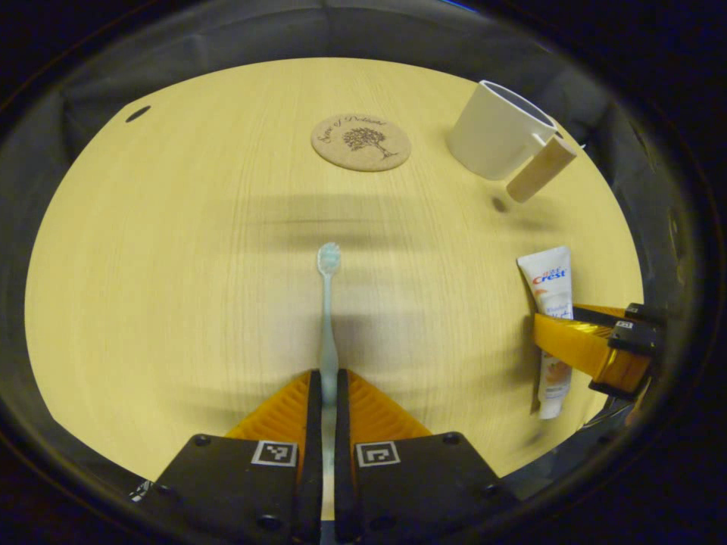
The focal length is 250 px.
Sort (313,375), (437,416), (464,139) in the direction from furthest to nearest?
1. (464,139)
2. (437,416)
3. (313,375)

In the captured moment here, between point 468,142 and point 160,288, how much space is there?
0.348 m

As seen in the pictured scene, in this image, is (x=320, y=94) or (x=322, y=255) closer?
(x=322, y=255)

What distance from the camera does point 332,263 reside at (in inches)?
7.29

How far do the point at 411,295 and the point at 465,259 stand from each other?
67 mm

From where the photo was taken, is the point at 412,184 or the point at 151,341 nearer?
the point at 151,341

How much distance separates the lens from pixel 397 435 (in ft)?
0.264

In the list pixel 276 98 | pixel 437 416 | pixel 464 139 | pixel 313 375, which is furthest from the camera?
pixel 276 98

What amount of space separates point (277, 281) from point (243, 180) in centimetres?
12.1

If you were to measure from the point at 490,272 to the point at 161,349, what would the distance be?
312 millimetres

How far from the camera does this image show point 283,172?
205mm

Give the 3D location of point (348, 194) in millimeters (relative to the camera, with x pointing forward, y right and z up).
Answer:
(208, -12, 79)

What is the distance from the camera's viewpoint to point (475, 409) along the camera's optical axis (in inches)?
6.92

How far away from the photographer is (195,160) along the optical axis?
195 millimetres

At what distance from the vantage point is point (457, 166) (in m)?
0.241

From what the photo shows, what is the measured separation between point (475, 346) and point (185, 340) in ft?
0.819

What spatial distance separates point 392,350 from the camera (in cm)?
17.9

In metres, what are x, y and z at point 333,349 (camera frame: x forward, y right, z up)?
(0.162, -0.020, -0.062)

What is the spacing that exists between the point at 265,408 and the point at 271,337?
0.077 meters

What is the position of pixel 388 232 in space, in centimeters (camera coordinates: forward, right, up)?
(20.4, 2.2, 3.9)

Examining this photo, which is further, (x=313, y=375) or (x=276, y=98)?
(x=276, y=98)

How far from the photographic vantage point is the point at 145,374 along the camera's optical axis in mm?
134

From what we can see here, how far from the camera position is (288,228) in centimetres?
19.1
